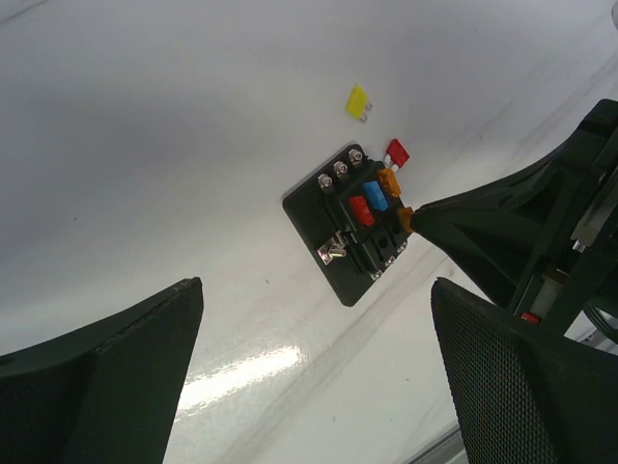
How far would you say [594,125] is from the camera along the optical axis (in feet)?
0.501

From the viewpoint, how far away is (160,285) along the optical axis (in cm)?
20.2

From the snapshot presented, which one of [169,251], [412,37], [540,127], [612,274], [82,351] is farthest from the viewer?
[540,127]

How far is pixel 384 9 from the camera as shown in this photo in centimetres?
28.2

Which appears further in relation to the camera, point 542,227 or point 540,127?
point 540,127

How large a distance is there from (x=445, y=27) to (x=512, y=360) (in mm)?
308

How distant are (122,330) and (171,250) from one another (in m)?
0.118

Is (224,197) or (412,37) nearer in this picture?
(224,197)

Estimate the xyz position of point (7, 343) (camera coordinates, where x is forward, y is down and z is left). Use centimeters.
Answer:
(16.8, 4.6, 12.5)

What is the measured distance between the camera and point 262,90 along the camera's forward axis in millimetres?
230

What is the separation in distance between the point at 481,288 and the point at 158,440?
18.3cm

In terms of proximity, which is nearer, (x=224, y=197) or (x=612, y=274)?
(x=612, y=274)

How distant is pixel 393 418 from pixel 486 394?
0.732 ft

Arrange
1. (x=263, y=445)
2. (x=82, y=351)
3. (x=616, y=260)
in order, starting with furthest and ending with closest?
(x=263, y=445), (x=616, y=260), (x=82, y=351)

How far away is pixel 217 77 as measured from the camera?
215mm

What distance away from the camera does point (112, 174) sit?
0.188 meters

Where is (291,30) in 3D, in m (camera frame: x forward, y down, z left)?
(0.240, -0.119, 0.010)

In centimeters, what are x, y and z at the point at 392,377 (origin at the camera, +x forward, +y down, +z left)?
(29.7, 10.7, -6.2)

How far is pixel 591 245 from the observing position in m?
0.138

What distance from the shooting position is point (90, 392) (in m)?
0.076

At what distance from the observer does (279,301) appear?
241 millimetres

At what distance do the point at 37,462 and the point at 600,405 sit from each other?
93 mm
